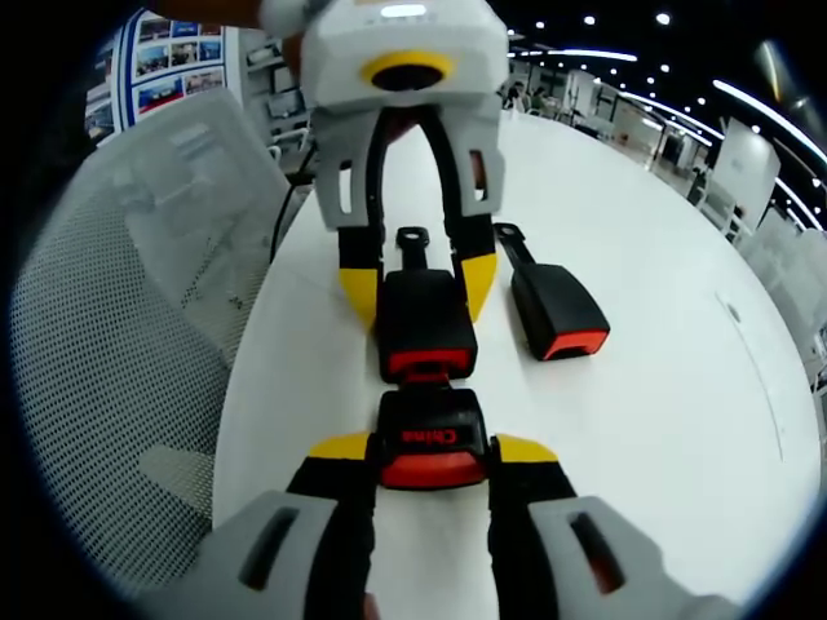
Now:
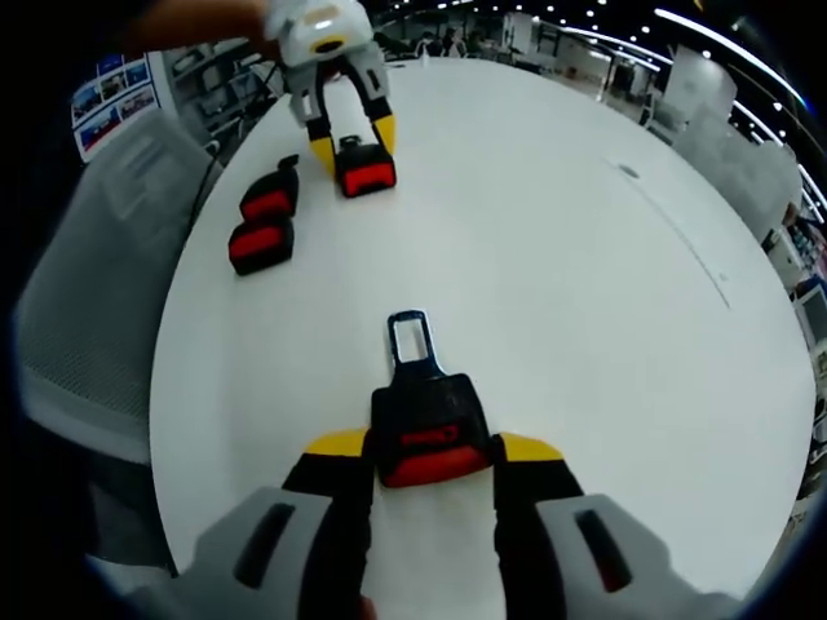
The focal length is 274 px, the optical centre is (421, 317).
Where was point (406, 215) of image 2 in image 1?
[611, 410]
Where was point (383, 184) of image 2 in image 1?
[585, 351]
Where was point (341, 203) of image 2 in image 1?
[532, 369]
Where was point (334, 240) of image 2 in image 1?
hidden
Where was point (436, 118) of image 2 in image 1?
[579, 217]
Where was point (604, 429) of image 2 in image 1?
out of view
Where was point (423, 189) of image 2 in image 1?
[617, 362]
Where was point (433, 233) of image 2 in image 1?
[637, 443]
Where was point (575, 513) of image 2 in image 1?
on the gripper
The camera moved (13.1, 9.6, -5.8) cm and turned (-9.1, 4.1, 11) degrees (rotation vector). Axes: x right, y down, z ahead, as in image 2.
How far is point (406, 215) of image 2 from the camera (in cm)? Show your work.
In image 1: (611, 410)
Lens distortion: too large to triangulate
Estimated depth ≈ 21.0 cm
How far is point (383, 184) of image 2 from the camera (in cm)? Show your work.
In image 1: (585, 351)
Lens distortion: too large to triangulate
Estimated depth ≈ 22.3 cm
